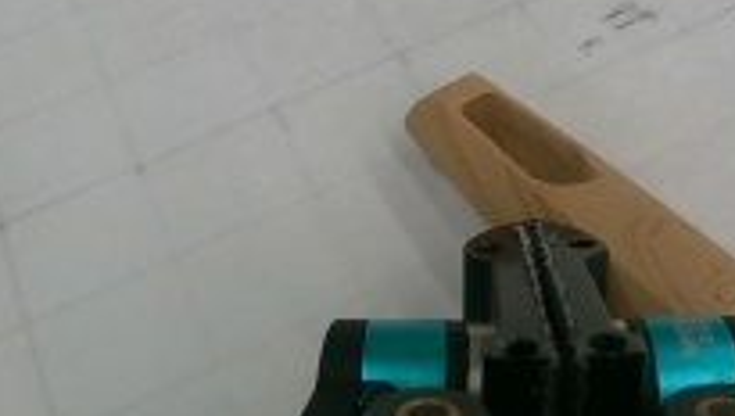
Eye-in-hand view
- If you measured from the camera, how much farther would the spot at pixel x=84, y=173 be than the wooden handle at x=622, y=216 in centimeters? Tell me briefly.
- 3.9 cm, approximately.
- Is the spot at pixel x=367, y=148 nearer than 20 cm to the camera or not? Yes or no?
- Yes.
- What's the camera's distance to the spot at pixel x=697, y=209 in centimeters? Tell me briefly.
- I'd say 11.7 cm.
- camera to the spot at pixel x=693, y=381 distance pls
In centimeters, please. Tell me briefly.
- Roughly 7.4 cm.
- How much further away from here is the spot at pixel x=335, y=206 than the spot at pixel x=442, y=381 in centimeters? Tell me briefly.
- Estimated 4.5 cm.
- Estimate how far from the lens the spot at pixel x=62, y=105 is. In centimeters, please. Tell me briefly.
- 14.5 cm, roughly.
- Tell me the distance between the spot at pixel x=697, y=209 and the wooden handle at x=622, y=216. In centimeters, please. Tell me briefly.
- Somewhere around 2.7 cm.
